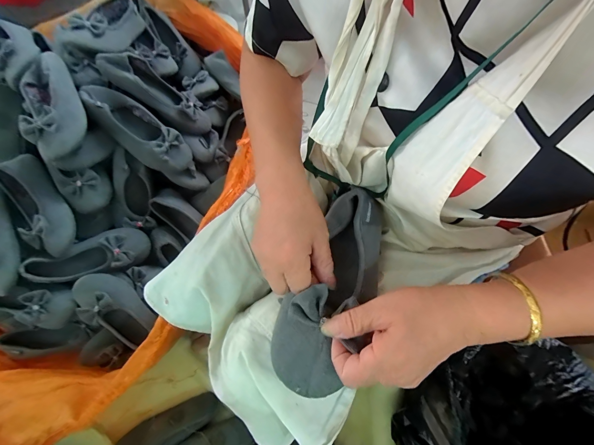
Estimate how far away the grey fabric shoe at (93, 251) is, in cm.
60.3
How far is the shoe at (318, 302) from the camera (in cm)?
29.9
